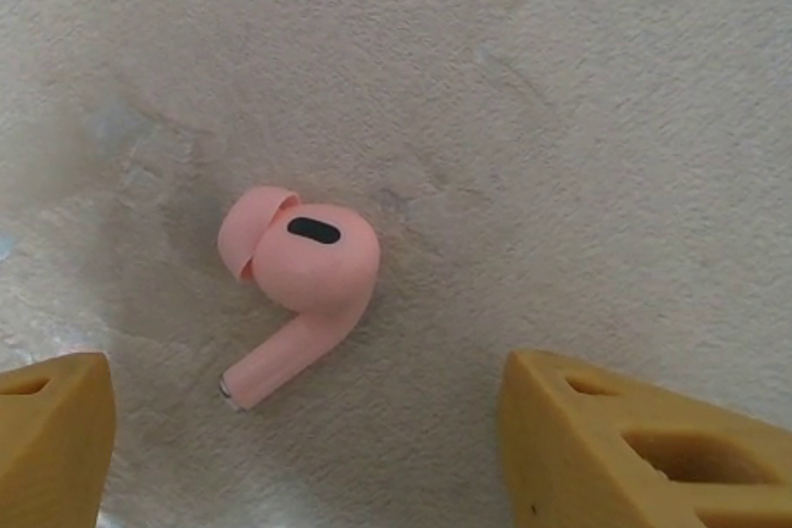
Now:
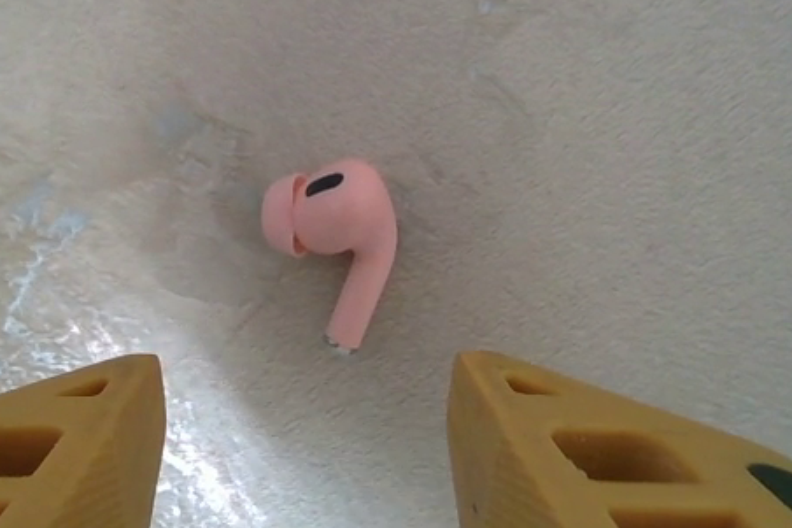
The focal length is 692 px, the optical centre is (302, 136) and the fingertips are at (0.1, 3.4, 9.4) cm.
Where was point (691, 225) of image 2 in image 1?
[754, 235]
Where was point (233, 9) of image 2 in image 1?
out of view
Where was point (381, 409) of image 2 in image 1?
[377, 468]
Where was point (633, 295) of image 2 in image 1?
[684, 323]
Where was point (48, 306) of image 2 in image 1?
out of view
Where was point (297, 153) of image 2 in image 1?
[266, 158]
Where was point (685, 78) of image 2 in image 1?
[744, 53]
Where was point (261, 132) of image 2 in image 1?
[222, 133]
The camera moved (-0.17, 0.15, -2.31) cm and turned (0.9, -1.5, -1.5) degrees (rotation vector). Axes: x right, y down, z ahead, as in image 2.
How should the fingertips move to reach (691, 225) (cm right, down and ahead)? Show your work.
Same point in image 1: (754, 235)
Lens distortion: small
With the camera's turn undone = (754, 235) rotated by (-0.9, 1.5, 1.5) degrees = (779, 260)
Shift in x = 779 - 691 = 88 px
Pixels from centre = 779 - 302 = 477 px
Depth = (focal length * move right - pixels from centre * move ahead) / shift = (692 * (-0.17) - 477 * (-2.31)) / 88 = (-117.64 - (-1101.87)) / 88 = 984.23 / 88 = 11.2 cm
Right of the camera = (x - centre x) * depth / focal length = (691 - 302) * 11.2 / 692 = 6.3 cm
Down from the camera = (y - centre y) * depth / focal length = (225 - 136) * 11.2 / 692 = 1.4 cm
Offset = (right, down, depth) - fingertips = (6.3, 1.4, 11.2) - (0.1, 3.4, 9.4) = (6.2, -2.0, 1.8) cm
Between the fingers? no
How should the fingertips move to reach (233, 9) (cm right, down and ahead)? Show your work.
Same point in image 1: out of view, so can't triangulate
Estimated depth: about 12.8 cm
Right of the camera = (x - centre x) * depth / focal length = (233 - 302) * 12.8 / 692 = -1.3 cm
Down from the camera = (y - centre y) * depth / focal length = (9 - 136) * 12.8 / 692 = -2.3 cm
Offset = (right, down, depth) - fingertips = (-1.3, -2.3, 12.8) - (0.1, 3.4, 9.4) = (-1.4, -5.7, 3.4) cm
Between the fingers? no
